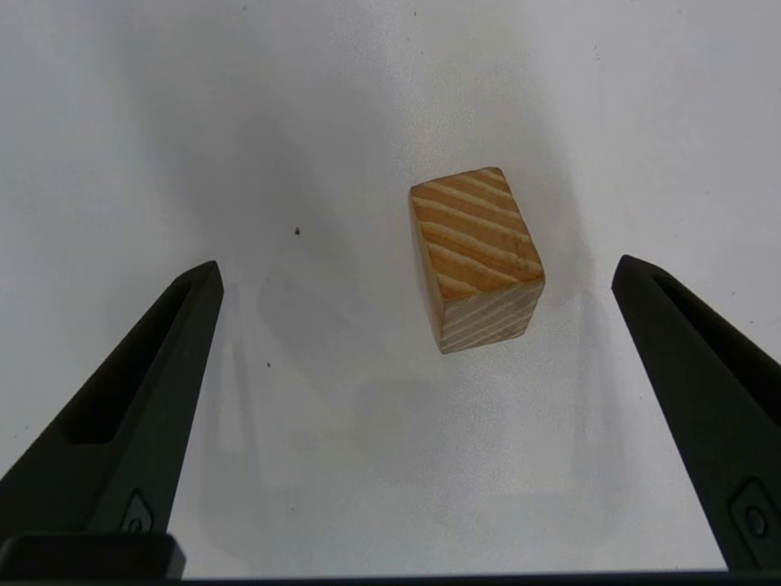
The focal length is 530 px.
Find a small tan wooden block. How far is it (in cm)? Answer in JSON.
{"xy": [486, 275], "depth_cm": 12.0}
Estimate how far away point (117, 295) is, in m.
0.14
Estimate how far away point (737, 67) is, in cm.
13.9
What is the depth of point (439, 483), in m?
0.16
